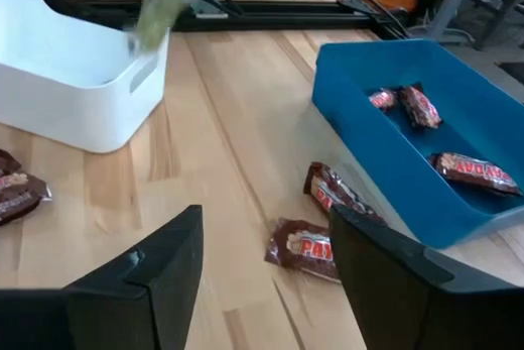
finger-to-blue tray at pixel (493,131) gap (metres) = 0.40
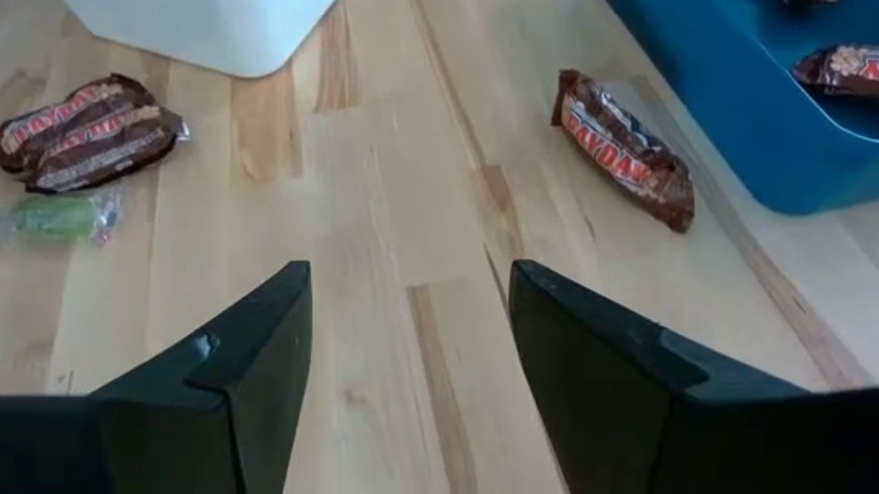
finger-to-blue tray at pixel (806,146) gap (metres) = 0.22
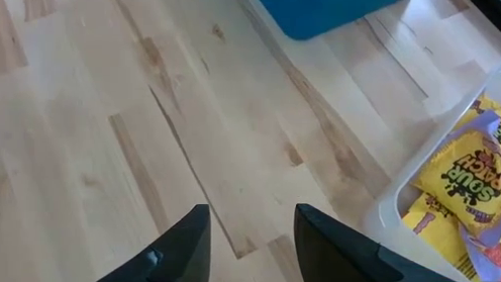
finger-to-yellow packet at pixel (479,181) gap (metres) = 0.20
